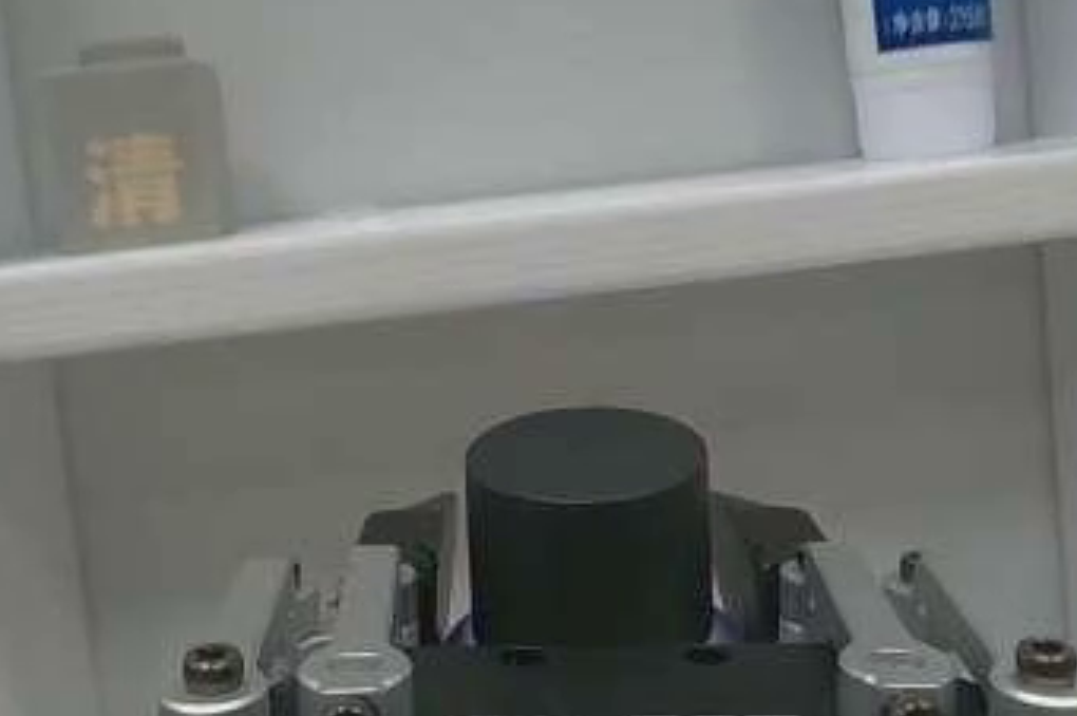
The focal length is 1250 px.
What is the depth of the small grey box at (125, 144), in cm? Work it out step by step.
Physical size ≈ 3.8 cm
Edges: (44, 153), (224, 135)
Size in the image = sqrt((224 - 44)^2 + (153 - 135)^2) = 181 px
Distance = focal length * physical size / size in the image = 1250 * 3.8 / 181 = 26.2 cm
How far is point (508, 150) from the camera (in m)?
0.329
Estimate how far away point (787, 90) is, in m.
0.331
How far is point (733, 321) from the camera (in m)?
0.343
